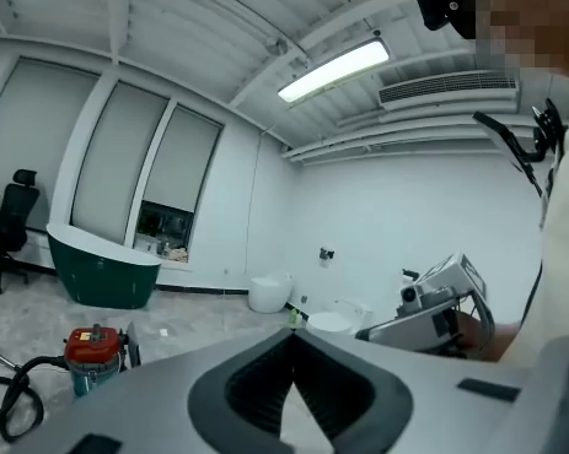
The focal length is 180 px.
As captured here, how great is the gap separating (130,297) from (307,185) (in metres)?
2.906

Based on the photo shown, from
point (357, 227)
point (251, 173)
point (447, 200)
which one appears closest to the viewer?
point (447, 200)

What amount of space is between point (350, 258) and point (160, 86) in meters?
3.448

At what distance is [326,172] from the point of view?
9.562 feet

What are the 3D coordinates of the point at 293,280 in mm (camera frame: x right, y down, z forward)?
(135, 848, 2866)

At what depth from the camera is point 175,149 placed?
91.72 inches

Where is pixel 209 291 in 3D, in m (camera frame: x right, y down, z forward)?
(-1.139, 0.964, 2.609)

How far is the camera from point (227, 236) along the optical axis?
2764mm

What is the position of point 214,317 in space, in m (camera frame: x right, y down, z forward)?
(-0.830, 1.052, 1.970)

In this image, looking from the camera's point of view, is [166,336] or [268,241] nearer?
[166,336]

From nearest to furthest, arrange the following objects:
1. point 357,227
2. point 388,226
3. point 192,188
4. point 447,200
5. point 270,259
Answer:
point 447,200, point 388,226, point 357,227, point 192,188, point 270,259

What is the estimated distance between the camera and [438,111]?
1.308m

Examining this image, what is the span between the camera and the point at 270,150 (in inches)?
121.47

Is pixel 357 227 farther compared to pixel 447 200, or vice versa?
pixel 357 227

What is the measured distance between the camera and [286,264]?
9.963ft

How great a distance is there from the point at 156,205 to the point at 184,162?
2.363ft

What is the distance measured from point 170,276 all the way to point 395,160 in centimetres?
333.6

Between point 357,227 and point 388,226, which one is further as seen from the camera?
point 357,227

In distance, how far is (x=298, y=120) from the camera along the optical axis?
104.55 inches

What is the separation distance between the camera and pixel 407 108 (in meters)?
1.551

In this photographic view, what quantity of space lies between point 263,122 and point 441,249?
2.936 m

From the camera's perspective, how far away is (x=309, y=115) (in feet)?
8.145

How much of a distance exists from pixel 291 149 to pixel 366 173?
4.814 ft
